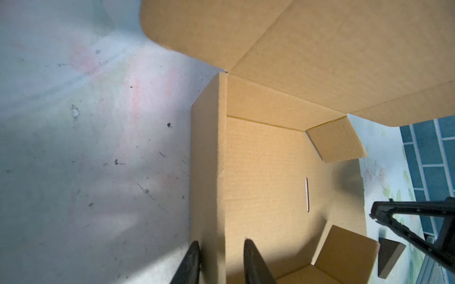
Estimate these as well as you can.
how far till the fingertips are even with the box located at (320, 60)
1.6 centimeters.
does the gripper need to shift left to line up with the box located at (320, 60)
No.
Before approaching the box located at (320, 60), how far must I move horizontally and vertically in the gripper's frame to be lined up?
4.2 centimeters right, 9.0 centimeters up.
